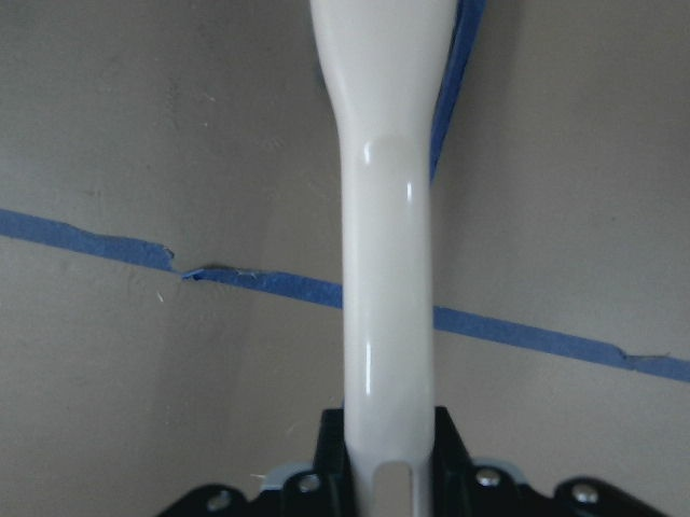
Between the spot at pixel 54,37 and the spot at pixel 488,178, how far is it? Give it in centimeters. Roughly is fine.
The distance is about 16 centimeters.

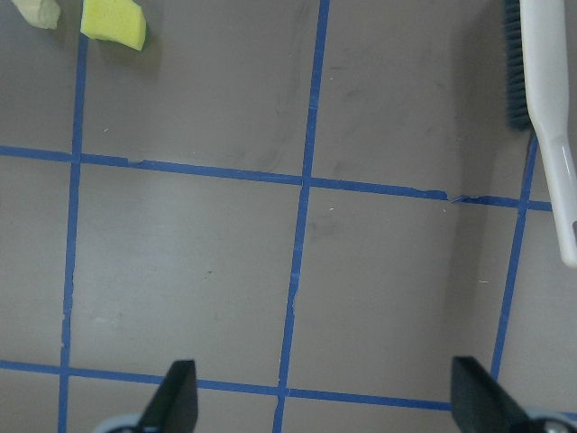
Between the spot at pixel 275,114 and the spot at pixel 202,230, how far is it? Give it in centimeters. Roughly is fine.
The distance is about 15 centimeters.

